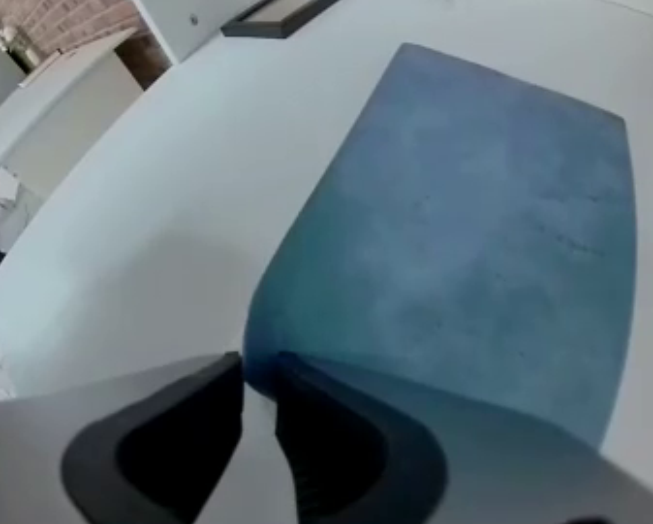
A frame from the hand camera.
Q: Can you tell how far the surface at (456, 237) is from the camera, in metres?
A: Roughly 0.140 metres.
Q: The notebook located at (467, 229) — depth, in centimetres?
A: 14.0 centimetres.
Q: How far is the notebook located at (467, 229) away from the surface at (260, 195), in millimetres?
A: About 118 millimetres.
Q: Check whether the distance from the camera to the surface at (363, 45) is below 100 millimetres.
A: no
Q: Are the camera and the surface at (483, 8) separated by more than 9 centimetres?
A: yes
